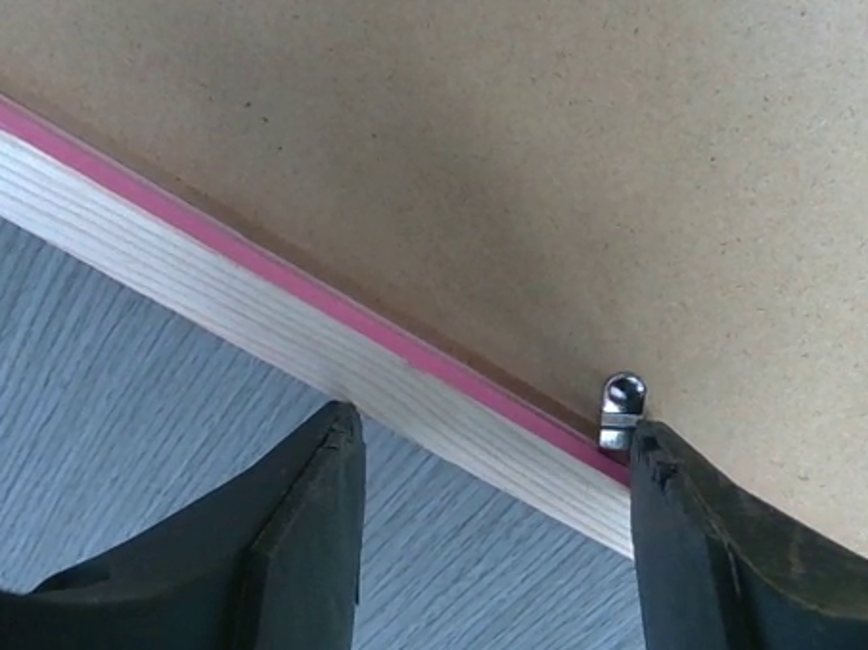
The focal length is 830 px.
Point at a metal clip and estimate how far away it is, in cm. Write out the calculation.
Location: (623, 409)
Edge pixels: (615, 455), (627, 372)
Apparent size = √((627 − 615)² + (455 − 372)²) = 84 px
Actual size ≈ 1.6 cm
Depth = focal length × actual size / apparent size = 830 × 1.6 / 84 = 15.8 cm
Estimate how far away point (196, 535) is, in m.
0.087
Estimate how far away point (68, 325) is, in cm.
15.8
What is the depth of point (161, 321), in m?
0.157
